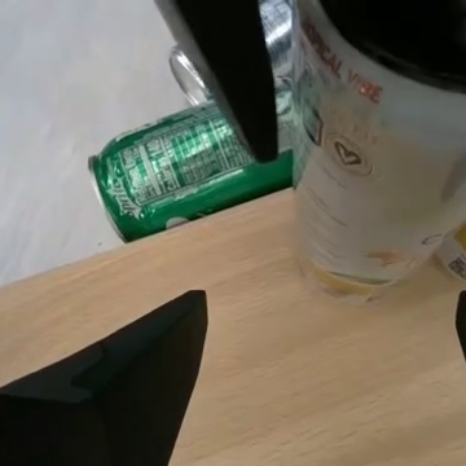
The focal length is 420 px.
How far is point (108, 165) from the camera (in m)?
0.214
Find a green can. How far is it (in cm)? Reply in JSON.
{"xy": [176, 172], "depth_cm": 21.2}
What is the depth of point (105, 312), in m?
0.204
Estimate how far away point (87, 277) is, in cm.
21.0
